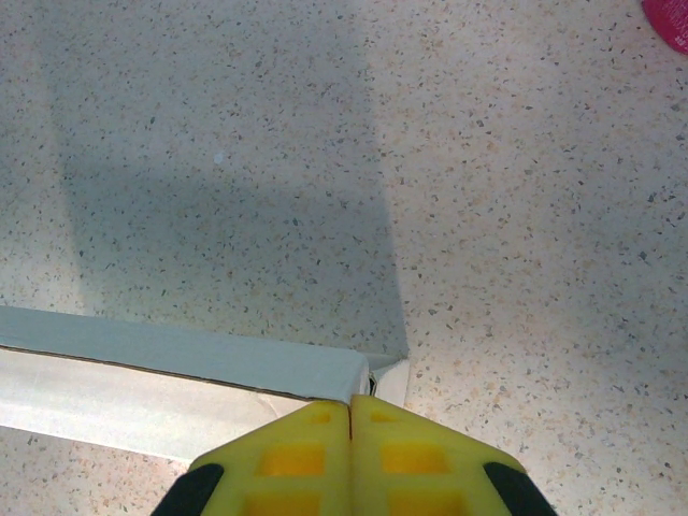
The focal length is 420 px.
As far as I can tell, the surface at x=223, y=317 is 25.7 cm from the camera.
In this image, the depth of the surface at x=404, y=245 is roughly 24.2 cm.
From the lens, the surface at x=595, y=20 is about 24.2 cm away.
The image puts the surface at x=189, y=457 at a depth of 11.1 cm.
Looking through the camera, the surface at x=62, y=241 is about 29.4 cm away.
The range from the camera to the surface at x=421, y=38 is 26.4 cm.
